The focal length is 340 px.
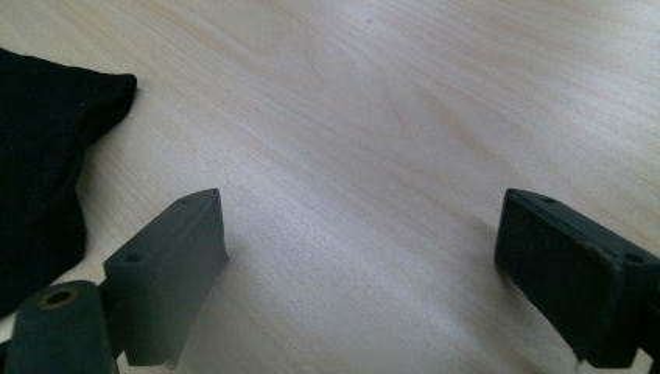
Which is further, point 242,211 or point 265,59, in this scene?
point 265,59

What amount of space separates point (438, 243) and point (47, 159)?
0.13 meters

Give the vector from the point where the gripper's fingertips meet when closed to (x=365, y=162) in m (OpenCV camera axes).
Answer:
(0.003, -0.015, 0.005)

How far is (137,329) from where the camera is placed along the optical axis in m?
0.06

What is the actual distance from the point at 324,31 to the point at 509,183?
0.10m

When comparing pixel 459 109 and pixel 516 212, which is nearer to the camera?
pixel 516 212

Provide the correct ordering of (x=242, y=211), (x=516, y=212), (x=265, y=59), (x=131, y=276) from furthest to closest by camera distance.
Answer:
(x=265, y=59) → (x=242, y=211) → (x=516, y=212) → (x=131, y=276)

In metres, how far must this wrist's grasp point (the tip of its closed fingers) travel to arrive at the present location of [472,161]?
0.04

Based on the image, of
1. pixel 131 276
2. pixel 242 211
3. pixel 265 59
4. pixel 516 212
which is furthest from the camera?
pixel 265 59

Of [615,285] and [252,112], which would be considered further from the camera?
[252,112]

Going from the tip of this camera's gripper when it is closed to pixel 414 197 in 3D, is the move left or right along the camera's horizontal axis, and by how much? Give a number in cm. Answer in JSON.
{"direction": "right", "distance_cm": 1.9}

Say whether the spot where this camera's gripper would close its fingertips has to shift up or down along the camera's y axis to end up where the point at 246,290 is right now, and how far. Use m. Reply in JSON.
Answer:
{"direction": "down", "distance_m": 0.023}

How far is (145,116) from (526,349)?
146 millimetres

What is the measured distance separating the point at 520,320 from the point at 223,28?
159 millimetres

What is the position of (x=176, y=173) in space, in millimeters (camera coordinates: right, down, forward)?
(-52, -4, 116)

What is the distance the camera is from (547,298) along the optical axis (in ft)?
0.24

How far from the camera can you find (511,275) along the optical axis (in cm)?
8.9

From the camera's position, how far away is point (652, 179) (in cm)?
11.3

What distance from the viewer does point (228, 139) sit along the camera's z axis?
0.402 ft

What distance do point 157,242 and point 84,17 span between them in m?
0.15

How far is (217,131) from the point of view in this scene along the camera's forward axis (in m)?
0.12

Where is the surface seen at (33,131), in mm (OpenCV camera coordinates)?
(-106, -20, 120)

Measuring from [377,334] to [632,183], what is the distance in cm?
10.0

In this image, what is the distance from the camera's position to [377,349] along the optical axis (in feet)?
0.29

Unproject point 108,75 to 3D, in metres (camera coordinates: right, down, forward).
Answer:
(-0.087, -0.044, 0.132)

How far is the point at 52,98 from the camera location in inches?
5.04

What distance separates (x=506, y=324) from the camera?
0.301ft
